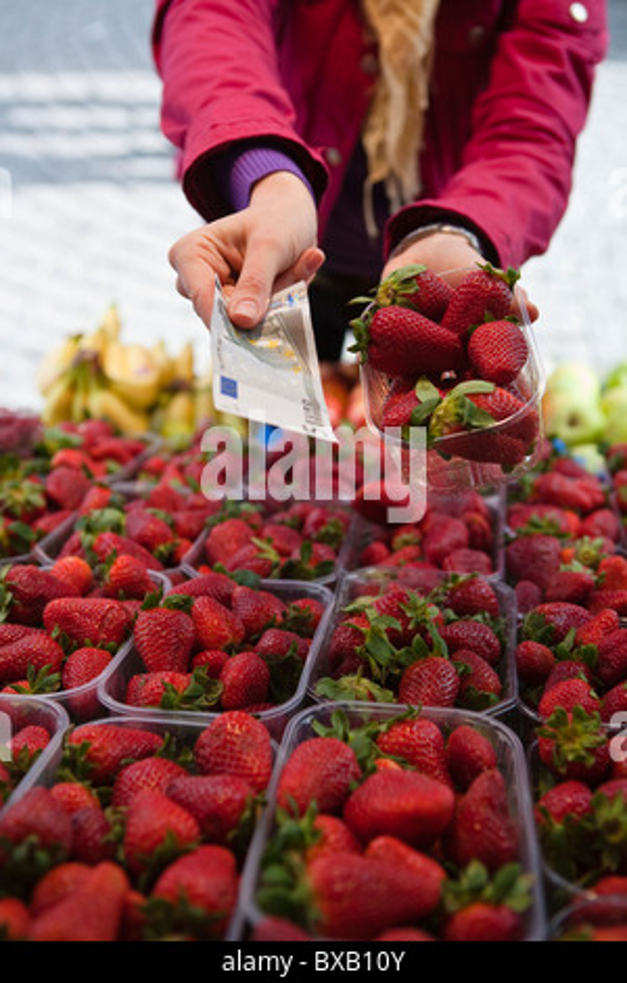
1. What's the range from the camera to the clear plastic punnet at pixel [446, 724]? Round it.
~0.64 meters.
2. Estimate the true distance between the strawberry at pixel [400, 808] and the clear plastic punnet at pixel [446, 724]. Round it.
~0.09 meters.
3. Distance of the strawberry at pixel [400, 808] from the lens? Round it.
~0.56 meters.
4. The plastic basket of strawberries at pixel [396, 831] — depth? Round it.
~0.56 meters.
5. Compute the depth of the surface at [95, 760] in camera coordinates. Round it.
~0.62 meters.
